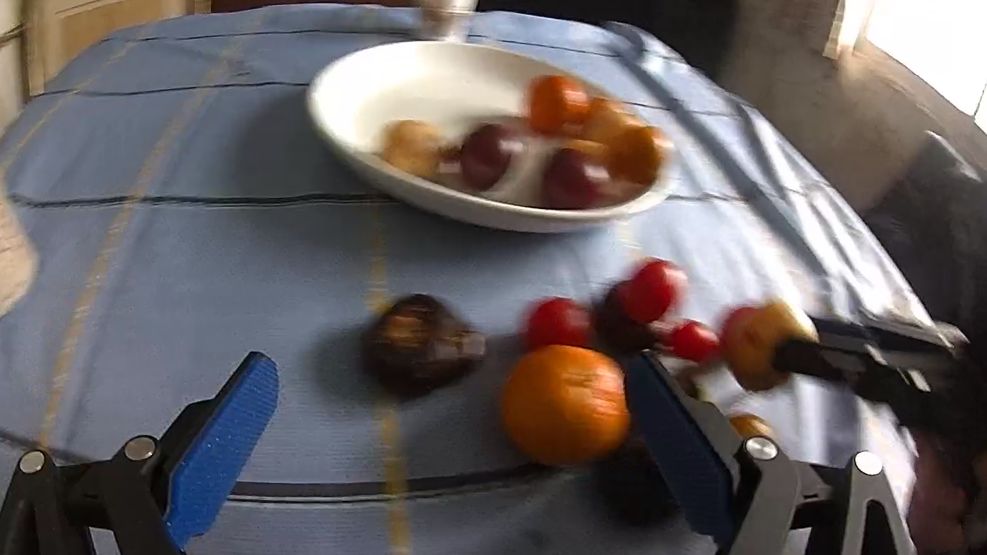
Moving your eyes upward from the bottom of the picture, which do you hit first: the dark round fruit at (490,148) or the orange at (562,402)?
The orange.
In top-left-origin pixel coordinates, would checking whether the y of the dark brown fruit at (419,347) is below the y of the dark round fruit at (490,148) numerically return true?
No.
